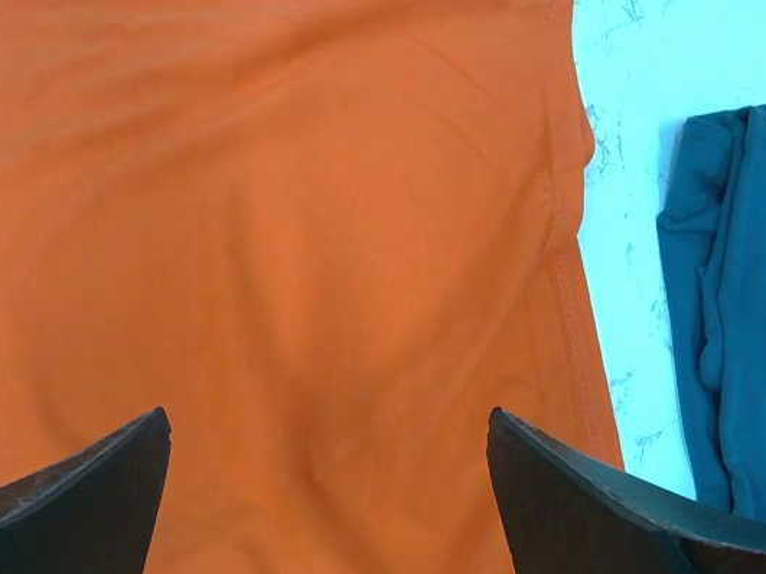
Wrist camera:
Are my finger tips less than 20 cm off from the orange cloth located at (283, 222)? Yes.
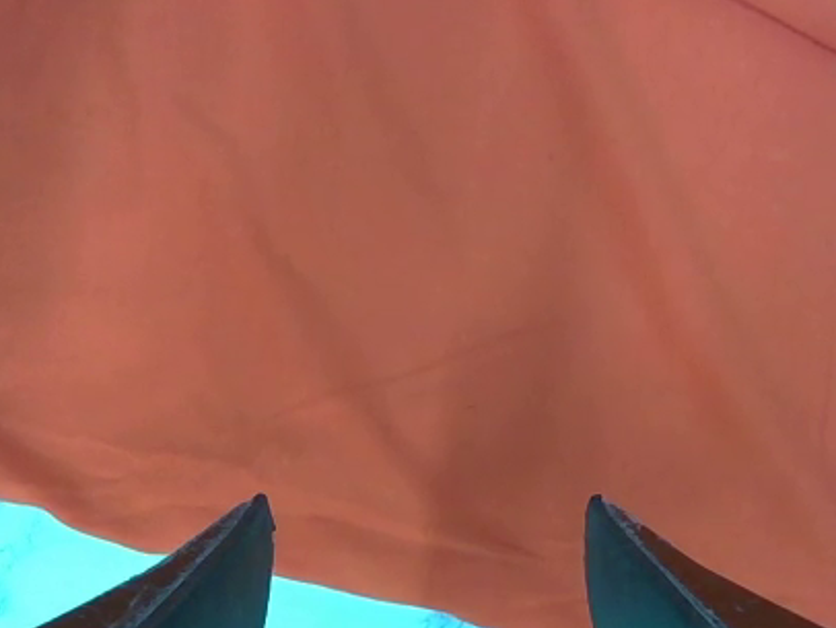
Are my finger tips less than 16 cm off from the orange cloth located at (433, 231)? Yes.
